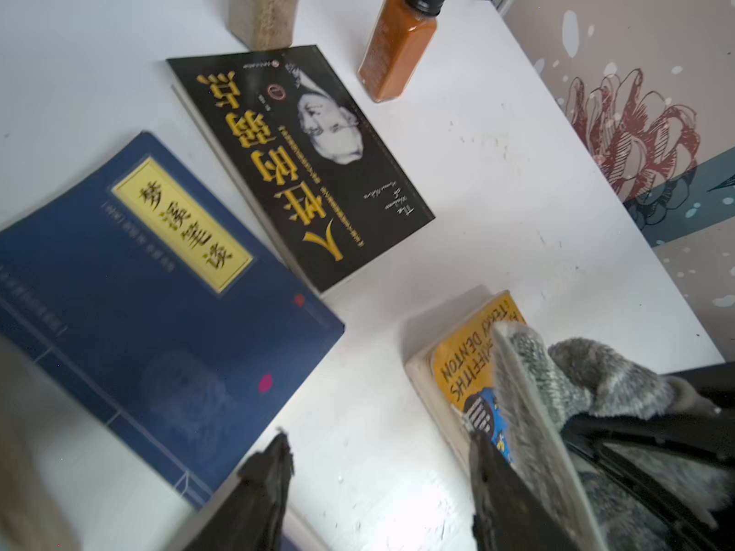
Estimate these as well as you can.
the spot at pixel column 598, row 121 depth value:
523 mm
the spot at pixel column 522, row 532 depth from viewpoint:
61 mm
farther-by the spot at pixel column 729, row 255 vs the spot at pixel column 486, row 289:
143 mm
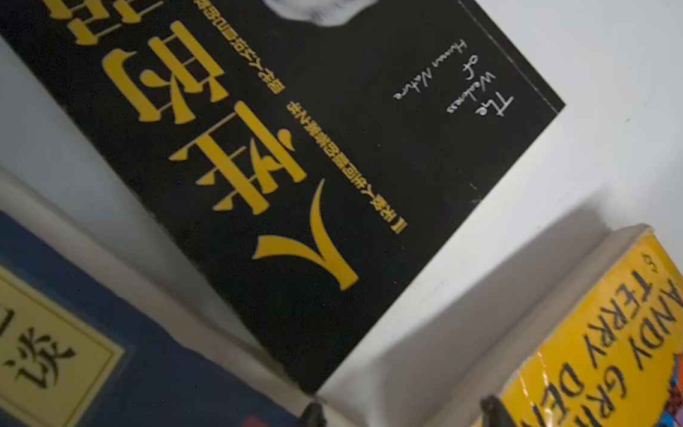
the spot at pixel column 553, row 77 depth value:
176 mm
the spot at pixel column 571, row 4 depth from viewpoint:
183 mm
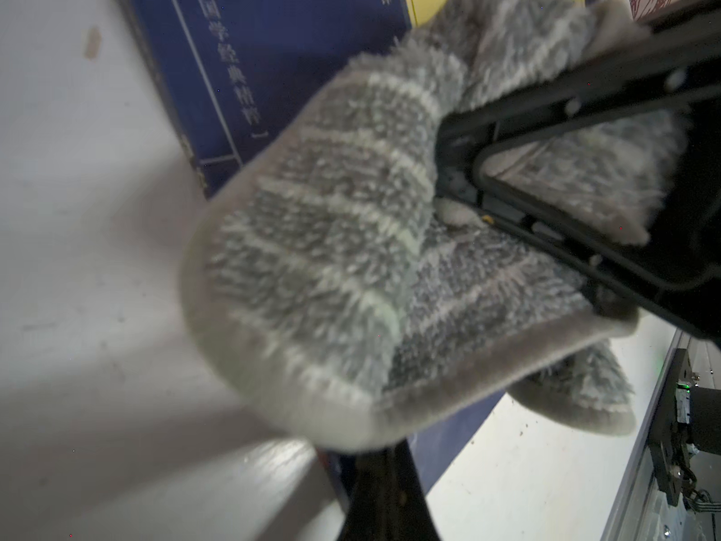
the spot at pixel column 41, row 251 depth value:
67 mm
the spot at pixel column 547, row 500 depth from viewpoint:
172 mm
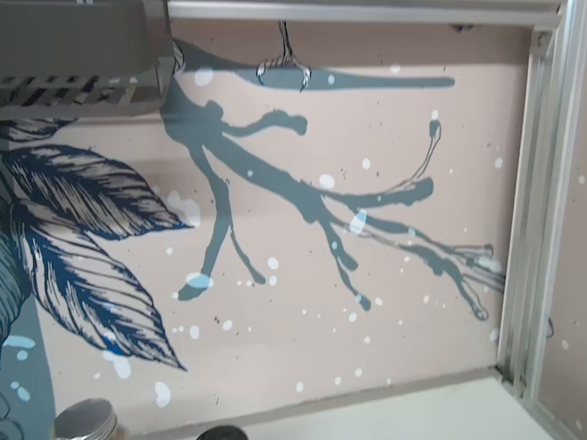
the spot at pixel column 250, row 8 depth value:
386 mm
the spot at pixel column 449, row 242 depth from viewpoint:
531 mm
